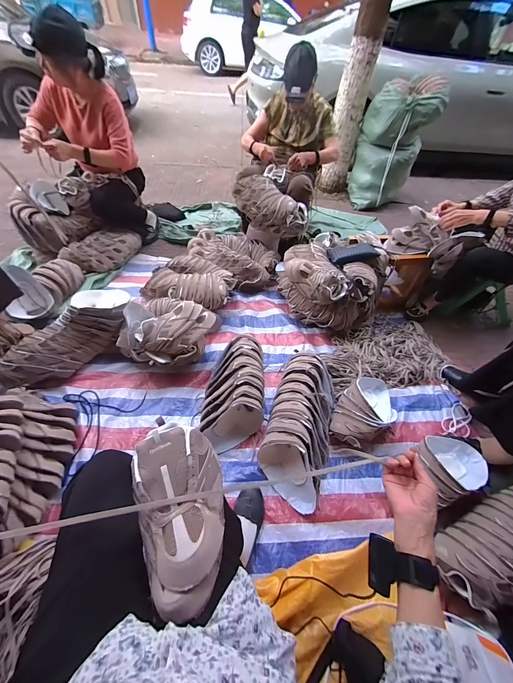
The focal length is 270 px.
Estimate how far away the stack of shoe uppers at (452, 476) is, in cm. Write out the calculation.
Opposite edges: (425, 436), (451, 504)
Physical size ≈ 24.8 cm
Size in pixels = √((451 - 425)² + (504 - 436)²) = 73 px
Depth = focal length × physical size / size in pixels = 270 × 24.8 / 73 = 91.7 cm
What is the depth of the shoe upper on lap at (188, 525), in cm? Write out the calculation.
Opposite edges: (172, 423), (190, 621)
Physical size ≈ 33.1 cm
Size in pixels = √((190 - 172)² + (621 - 423)²) = 199 px
Depth = focal length × physical size / size in pixels = 270 × 33.1 / 199 = 44.9 cm
